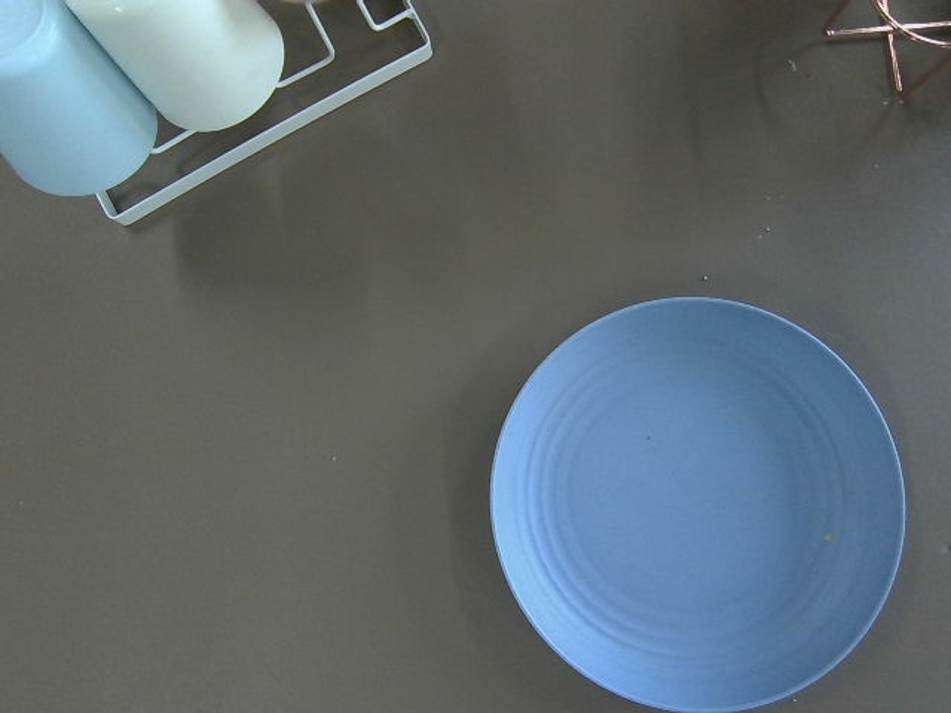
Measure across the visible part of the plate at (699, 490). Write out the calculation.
Real size ≈ 22.7 cm
Opposite edges: (491, 504), (904, 504)
Apparent size = 904 - 491 = 413 px
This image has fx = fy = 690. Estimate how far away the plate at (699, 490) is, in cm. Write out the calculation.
Distance from the camera = focal length * real size / apparent size = 690 * 22.7 / 413 = 37.9 cm
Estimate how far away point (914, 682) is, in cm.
38.5
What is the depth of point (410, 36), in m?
0.446
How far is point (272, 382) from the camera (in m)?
0.429
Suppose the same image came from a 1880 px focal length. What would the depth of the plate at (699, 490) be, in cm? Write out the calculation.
Distance from the camera = focal length * real size / apparent size = 1880 * 22.7 / 413 = 103.3 cm
